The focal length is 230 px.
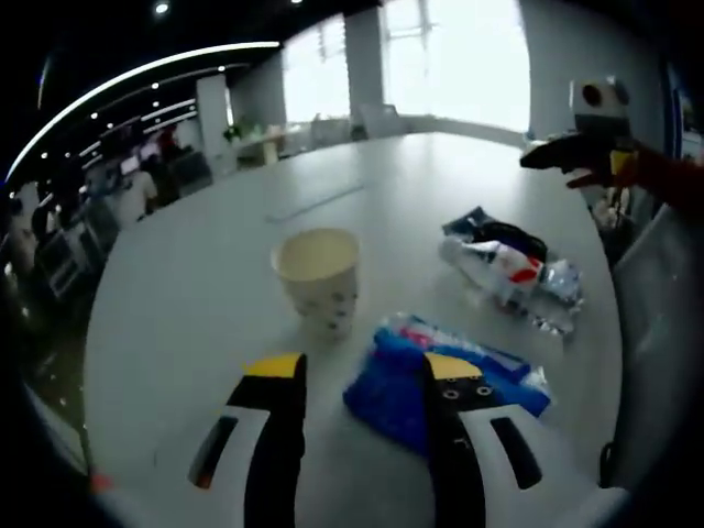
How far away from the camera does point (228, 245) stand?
35.6cm

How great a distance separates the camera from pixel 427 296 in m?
0.240

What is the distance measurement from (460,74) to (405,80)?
0.697 metres

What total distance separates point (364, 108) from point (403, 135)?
1.146 feet

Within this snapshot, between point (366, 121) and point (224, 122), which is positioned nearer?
point (366, 121)

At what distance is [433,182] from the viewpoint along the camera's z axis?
1.848 ft

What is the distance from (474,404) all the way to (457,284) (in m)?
0.197

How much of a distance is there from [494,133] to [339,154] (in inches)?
70.80

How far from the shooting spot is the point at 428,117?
2170mm

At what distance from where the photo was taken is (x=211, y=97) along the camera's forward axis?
11.493 ft

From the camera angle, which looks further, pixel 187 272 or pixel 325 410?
pixel 187 272

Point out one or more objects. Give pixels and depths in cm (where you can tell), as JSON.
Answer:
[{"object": "white table", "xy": [187, 275], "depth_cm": 29.2}, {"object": "blue packet", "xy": [391, 385], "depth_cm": 14.1}, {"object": "white-and-red packet", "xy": [501, 264], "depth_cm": 19.8}, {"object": "crumpled clear wrapper", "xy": [556, 286]}, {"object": "paper cup", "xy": [317, 281], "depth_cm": 15.3}, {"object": "dark packet", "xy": [490, 231], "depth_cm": 30.6}]

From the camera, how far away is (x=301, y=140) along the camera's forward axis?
2.758 metres

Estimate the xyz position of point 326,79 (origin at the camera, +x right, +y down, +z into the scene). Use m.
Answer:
(-0.549, -2.766, 2.814)

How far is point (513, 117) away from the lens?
5.134 feet

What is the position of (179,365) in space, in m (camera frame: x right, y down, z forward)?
(-0.187, 0.111, 0.166)

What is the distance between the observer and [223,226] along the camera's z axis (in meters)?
0.426

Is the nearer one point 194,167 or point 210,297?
point 210,297
